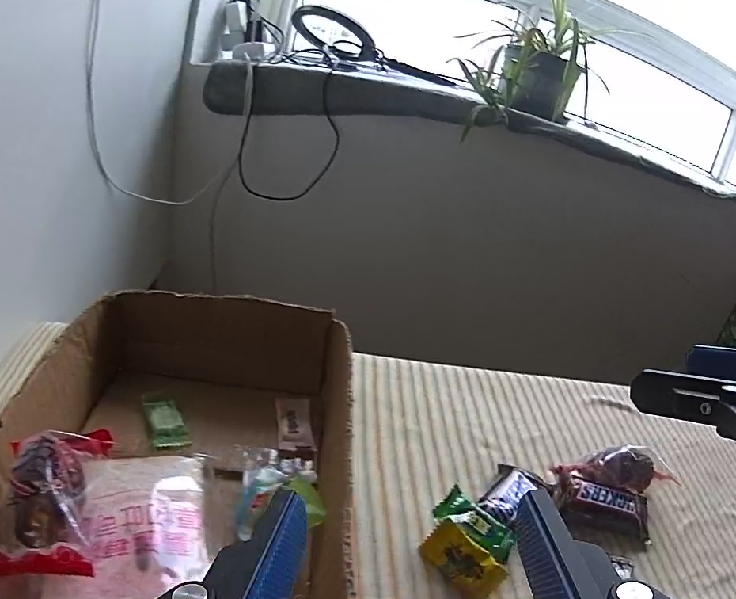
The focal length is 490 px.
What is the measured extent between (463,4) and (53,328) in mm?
1372

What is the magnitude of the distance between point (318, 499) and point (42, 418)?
0.160 meters

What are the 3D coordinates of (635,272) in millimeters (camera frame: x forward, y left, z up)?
(789, -481, 62)

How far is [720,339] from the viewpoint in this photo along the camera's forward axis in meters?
0.864

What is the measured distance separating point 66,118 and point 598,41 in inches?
59.02

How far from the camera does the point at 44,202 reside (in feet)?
1.163

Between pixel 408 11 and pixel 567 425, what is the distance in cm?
131.7

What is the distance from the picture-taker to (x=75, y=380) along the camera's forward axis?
25.7cm

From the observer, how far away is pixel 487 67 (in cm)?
62.7

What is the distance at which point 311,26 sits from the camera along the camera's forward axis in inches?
47.95

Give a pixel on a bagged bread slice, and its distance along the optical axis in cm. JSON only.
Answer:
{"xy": [137, 530], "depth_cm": 16.8}

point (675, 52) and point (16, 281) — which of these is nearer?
point (16, 281)

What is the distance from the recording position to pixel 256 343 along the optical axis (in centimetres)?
31.3

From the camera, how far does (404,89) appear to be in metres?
0.652

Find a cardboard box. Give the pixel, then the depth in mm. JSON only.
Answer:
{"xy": [343, 403], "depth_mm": 246}

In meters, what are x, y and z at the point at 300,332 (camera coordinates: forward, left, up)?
(0.310, 0.043, -0.020)

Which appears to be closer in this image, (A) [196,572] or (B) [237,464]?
(A) [196,572]

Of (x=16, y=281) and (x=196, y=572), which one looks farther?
(x=16, y=281)

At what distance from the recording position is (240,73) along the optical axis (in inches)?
24.66
